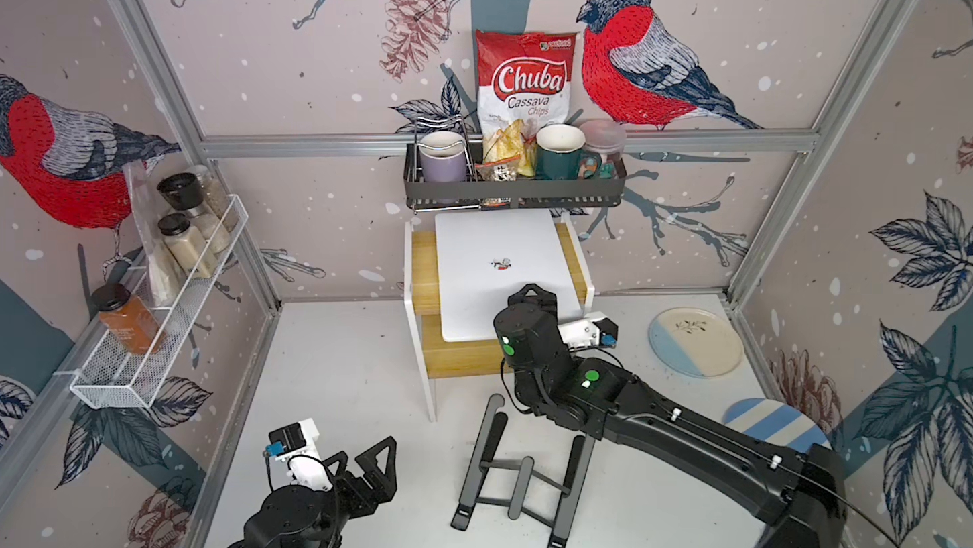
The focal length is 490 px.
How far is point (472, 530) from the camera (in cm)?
86.7
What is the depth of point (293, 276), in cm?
123.0
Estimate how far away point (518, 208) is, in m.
0.889
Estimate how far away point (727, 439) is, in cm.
48.0
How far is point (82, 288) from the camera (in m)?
0.699
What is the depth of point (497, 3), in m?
0.809
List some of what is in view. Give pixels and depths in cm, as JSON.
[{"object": "white wire spice rack", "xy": [140, 351], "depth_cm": 66.5}, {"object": "lilac mug", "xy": [442, 153], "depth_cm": 82.2}, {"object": "black lid spice jar", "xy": [184, 192], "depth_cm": 79.1}, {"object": "grey folding laptop stand", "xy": [514, 485], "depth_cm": 86.3}, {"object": "red Chuba chips bag", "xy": [528, 77], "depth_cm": 79.7}, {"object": "orange spice jar", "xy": [122, 314], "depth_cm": 66.4}]
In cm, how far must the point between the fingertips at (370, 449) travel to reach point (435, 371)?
23.6
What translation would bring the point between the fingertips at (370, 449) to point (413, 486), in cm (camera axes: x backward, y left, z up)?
-22.4, -3.0, -12.1
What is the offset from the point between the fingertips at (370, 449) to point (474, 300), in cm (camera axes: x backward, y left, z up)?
-6.2, -14.6, 21.4
